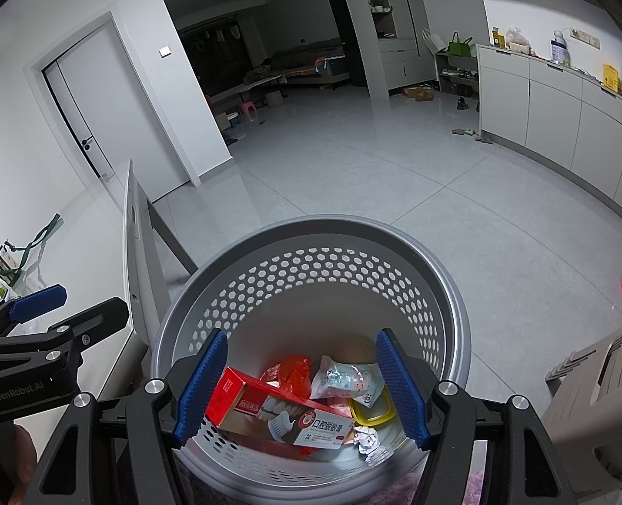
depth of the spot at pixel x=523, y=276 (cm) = 87
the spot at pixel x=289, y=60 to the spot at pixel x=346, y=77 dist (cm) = 183
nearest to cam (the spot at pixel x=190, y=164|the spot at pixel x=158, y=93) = spot at pixel x=158, y=93
